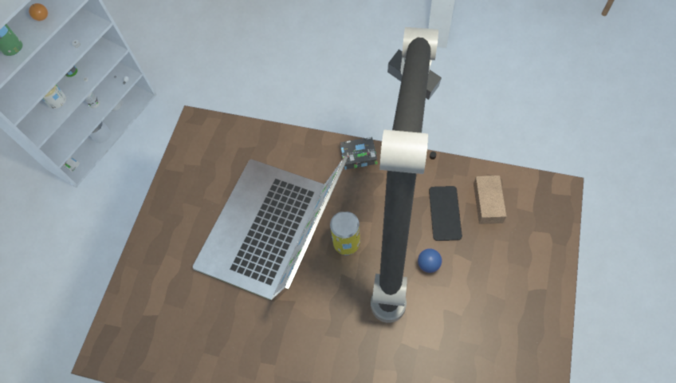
Tell me which of the point at (656, 124) and the can @ (345, 232) is more distant from the lens. The point at (656, 124) lies farther out.
Tell me which of the point at (22, 311) and the phone @ (445, 213) is more distant from the lens. The point at (22, 311) lies farther out.
Tell me which of the box @ (359, 152) and the point at (429, 108) is more distant from the lens. The point at (429, 108) lies farther out.
What's the depth to the laptop @ (265, 229)? Estimated at 4.6 ft.
Work out how far the laptop @ (265, 229) is from the phone @ (445, 213). Roughly 1.5 ft.
